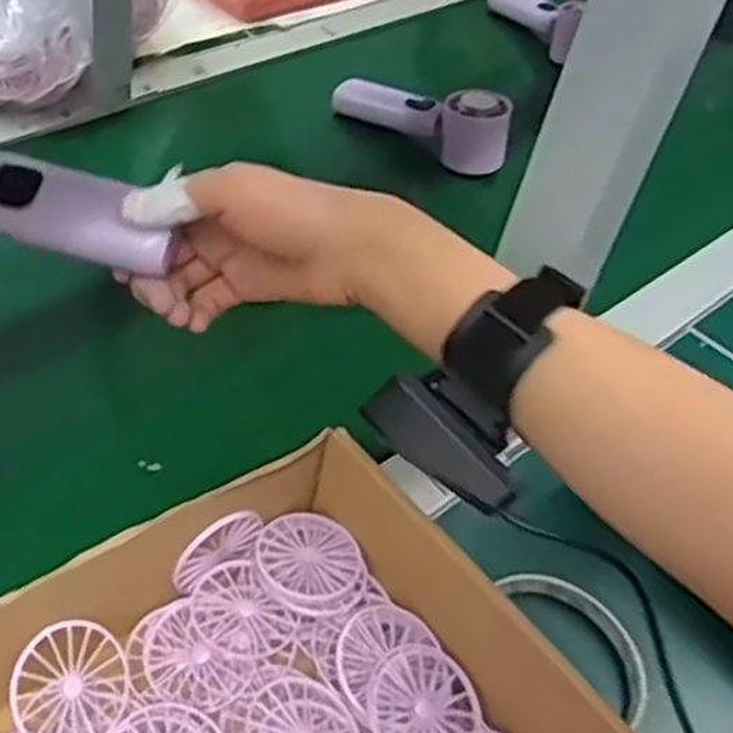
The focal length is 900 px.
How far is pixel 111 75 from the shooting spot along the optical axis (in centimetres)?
71.0

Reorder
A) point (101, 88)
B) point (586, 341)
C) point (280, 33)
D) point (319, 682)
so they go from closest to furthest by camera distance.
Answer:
point (586, 341) < point (319, 682) < point (101, 88) < point (280, 33)

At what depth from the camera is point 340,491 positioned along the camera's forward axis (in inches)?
17.81

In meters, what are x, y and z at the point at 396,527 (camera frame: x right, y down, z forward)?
(0.012, 0.071, 0.429)

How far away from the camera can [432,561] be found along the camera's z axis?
0.417m

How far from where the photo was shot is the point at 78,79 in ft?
2.247

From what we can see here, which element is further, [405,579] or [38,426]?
[38,426]

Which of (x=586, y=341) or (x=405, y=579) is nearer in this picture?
(x=586, y=341)

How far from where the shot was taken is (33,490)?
54.6cm

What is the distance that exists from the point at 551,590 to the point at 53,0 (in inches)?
21.49

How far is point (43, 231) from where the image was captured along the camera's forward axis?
0.397 m

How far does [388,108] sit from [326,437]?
0.418 m

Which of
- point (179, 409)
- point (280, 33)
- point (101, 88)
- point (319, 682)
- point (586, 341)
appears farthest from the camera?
point (280, 33)

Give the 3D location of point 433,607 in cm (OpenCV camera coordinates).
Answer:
(2.8, 10.8, 43.5)

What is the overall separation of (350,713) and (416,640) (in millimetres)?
44

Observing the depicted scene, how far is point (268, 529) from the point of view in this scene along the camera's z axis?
45.6 centimetres

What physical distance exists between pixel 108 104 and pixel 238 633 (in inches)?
18.97

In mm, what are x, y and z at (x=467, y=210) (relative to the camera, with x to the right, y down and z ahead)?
(87, -138, 796)

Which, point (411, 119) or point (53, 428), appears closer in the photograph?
point (53, 428)

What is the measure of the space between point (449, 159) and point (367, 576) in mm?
413

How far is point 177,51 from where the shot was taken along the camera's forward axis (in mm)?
824

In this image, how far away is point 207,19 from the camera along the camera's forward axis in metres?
0.847

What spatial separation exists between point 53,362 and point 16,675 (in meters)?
0.220
